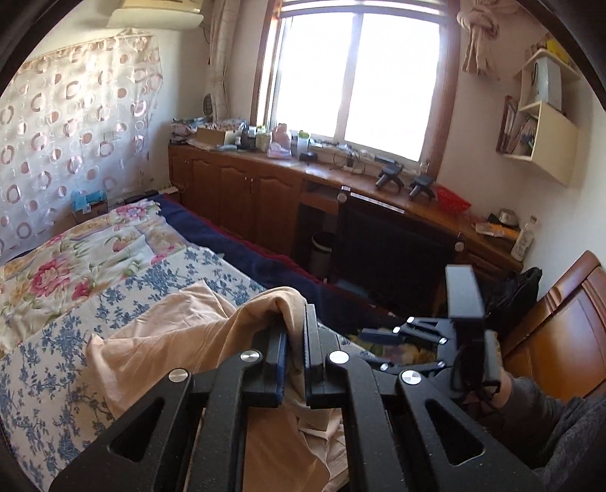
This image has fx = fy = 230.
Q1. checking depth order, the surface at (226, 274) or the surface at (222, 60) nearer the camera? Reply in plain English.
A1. That would be the surface at (226, 274).

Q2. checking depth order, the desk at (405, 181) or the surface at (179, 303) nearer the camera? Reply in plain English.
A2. That would be the surface at (179, 303).

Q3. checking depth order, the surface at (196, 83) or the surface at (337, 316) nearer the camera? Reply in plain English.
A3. That would be the surface at (337, 316).

